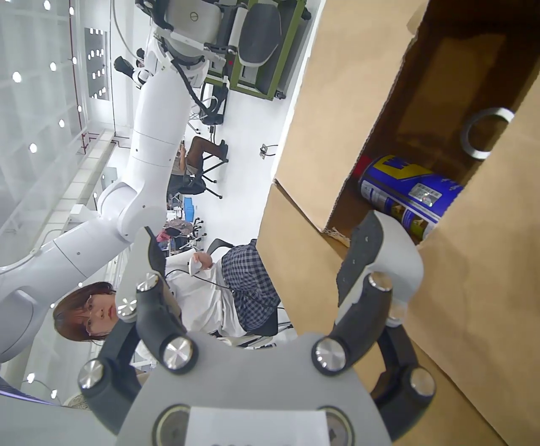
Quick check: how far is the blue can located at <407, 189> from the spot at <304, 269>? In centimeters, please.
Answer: roughly 13.7 centimeters
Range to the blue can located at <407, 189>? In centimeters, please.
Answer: roughly 20.2 centimeters
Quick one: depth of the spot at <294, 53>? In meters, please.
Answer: roughly 1.400 meters
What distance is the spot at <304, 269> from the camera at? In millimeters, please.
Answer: roughly 210 millimeters
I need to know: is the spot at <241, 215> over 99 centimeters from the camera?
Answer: yes
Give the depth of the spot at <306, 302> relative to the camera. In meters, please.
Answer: roughly 0.206 meters
